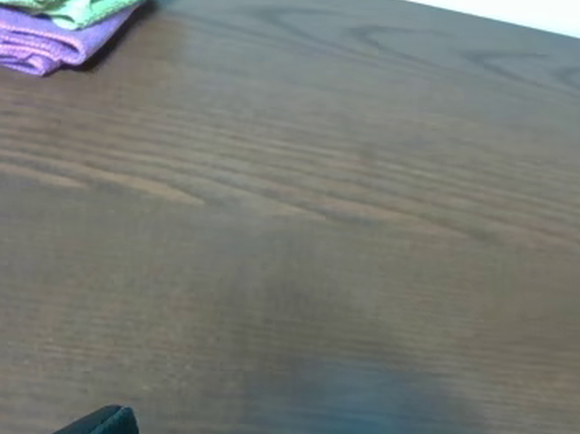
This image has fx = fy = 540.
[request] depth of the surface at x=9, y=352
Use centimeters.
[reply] 24.8cm
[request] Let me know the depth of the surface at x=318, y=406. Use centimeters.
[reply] 23.8cm
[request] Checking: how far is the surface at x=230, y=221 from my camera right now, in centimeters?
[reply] 31.6cm
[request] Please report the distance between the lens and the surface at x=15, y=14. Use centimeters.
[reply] 39.2cm
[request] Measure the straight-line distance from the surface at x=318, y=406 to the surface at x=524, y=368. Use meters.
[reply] 0.110m
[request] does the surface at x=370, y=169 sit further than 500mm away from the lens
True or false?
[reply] False
